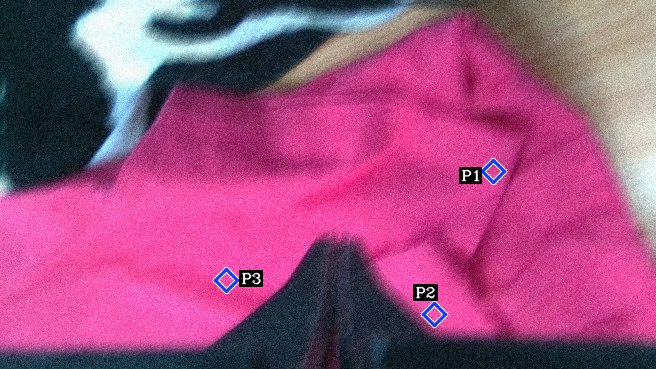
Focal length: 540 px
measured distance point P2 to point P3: 12.8 centimeters.
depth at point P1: 21.4 centimeters.
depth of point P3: 31.4 centimeters.
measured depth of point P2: 24.6 centimeters.
